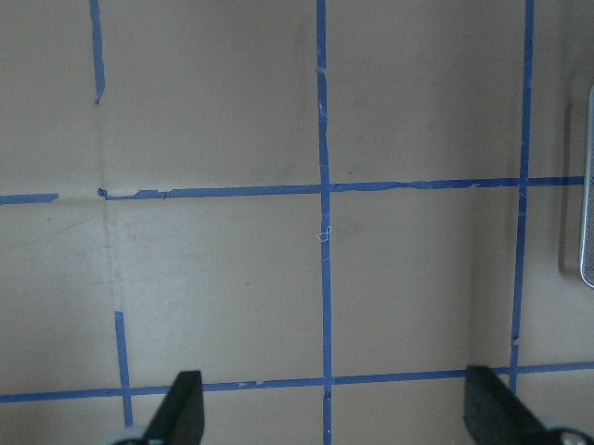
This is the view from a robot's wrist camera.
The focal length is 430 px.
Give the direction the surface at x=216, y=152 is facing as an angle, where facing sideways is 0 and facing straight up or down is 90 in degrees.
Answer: 90
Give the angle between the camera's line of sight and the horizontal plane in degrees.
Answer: 81
